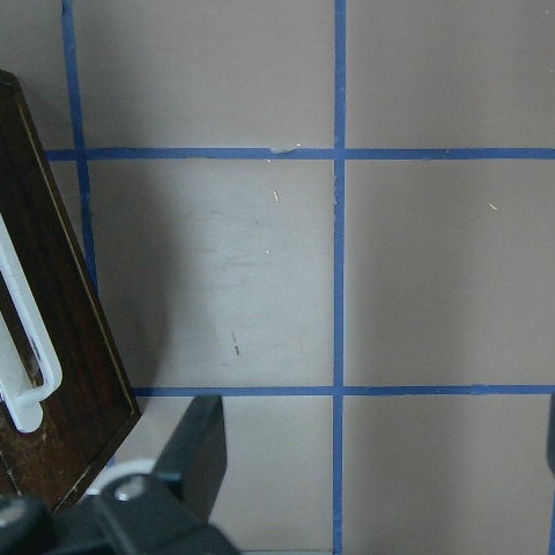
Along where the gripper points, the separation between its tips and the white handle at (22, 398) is 0.192 m.
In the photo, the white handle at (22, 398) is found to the left of the gripper.
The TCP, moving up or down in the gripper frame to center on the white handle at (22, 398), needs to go 0.088 m down.
